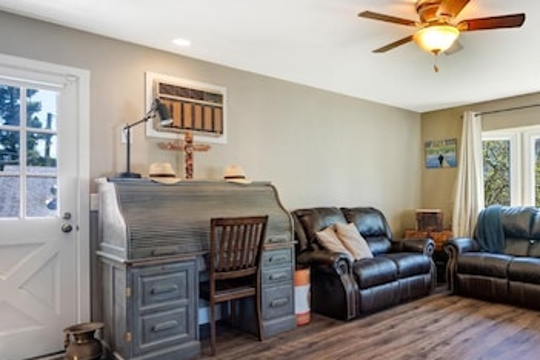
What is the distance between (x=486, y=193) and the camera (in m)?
5.16

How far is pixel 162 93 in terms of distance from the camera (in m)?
3.83

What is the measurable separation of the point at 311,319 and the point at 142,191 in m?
1.85

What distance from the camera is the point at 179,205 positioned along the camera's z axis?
3300mm

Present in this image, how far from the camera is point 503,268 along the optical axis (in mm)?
3811

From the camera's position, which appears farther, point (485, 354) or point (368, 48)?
point (368, 48)

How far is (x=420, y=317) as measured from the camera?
3.55 meters

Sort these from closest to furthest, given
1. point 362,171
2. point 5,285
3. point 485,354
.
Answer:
point 485,354 < point 5,285 < point 362,171

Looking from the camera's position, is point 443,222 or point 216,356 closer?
point 216,356

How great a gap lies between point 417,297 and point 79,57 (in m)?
3.75

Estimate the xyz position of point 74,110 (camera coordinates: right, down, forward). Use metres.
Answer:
(-1.38, -0.50, 3.45)

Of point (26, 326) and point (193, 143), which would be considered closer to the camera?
point (26, 326)

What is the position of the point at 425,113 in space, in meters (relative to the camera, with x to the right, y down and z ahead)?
(2.37, -1.02, 5.95)

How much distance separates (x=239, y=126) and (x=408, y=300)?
2.50 metres

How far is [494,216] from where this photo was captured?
177 inches

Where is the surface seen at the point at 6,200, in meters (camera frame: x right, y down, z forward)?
(-1.73, 0.16, 3.25)

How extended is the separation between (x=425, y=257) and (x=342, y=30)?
258 centimetres

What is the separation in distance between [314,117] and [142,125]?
192 cm

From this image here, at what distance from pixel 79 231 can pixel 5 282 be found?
1.74 feet

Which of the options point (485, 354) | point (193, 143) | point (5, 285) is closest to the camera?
point (485, 354)

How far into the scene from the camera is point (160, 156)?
12.6 feet

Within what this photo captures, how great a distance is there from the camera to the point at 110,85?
3.62 meters

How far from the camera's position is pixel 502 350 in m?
2.67
